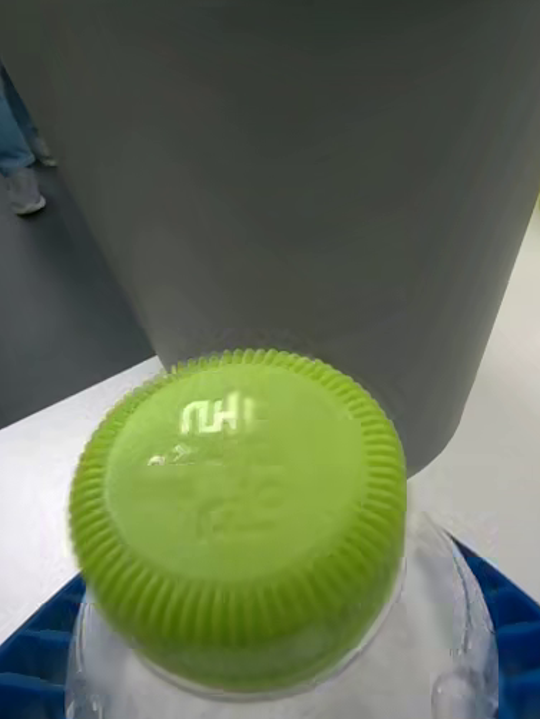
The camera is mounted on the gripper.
### Is point (217, 176) in front of point (225, 75), as seen from the camera? Yes or no?
no

### What is the depth value of point (280, 39)? Roughly is fine. Tell me briefly.
Roughly 0.11 m.

### What distance separates point (312, 123) from the camera? Roughly is fine. Tell me briefly.
Its depth is about 0.13 m.

### From the camera, how far is point (526, 42)? Roughly is fine. Tell me briefly.
It's 0.13 m away.

### Say how far point (280, 39) is from point (63, 569). Roughly is fine. Tell me briefly.
0.25 m

